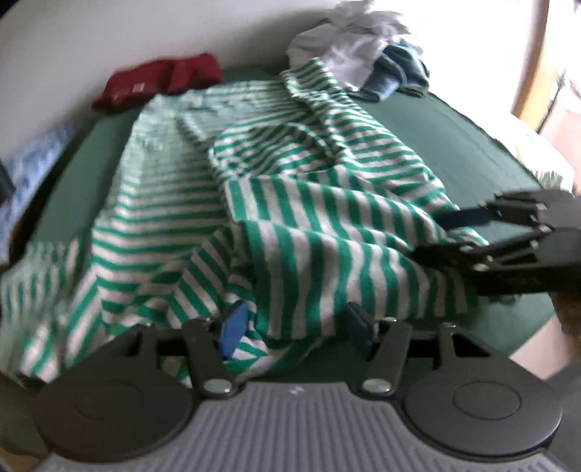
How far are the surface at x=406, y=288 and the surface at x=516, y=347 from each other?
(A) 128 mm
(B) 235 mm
A
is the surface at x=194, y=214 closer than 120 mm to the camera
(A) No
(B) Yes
A
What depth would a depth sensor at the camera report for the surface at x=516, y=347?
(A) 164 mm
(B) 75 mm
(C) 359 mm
A
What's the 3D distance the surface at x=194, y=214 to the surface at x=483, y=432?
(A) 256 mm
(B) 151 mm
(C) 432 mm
A
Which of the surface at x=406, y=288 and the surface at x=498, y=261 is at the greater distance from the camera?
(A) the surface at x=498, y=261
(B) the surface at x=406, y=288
B
